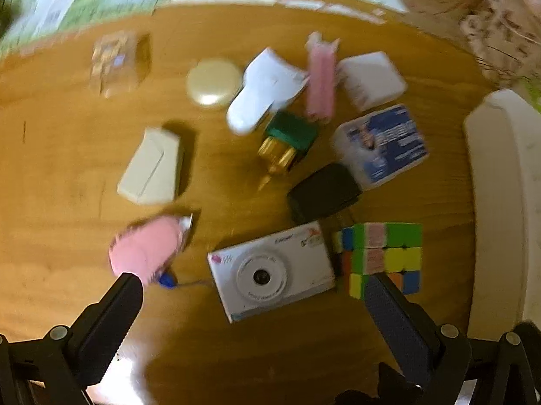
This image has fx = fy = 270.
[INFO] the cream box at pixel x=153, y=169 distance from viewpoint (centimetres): 19.6
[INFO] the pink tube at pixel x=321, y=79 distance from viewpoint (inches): 8.9
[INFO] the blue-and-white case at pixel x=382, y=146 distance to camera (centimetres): 20.5
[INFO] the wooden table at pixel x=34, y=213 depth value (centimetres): 20.3
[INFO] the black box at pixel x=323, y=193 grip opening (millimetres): 37
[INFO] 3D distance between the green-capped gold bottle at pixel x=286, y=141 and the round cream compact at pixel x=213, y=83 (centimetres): 9.0
